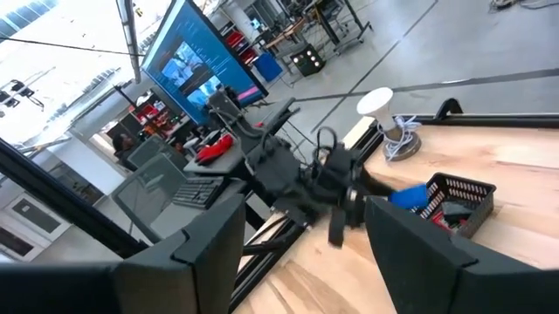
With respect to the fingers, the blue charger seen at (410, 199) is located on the right.
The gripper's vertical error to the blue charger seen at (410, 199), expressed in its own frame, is 15 cm down.
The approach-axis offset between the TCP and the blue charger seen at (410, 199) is 28 cm.
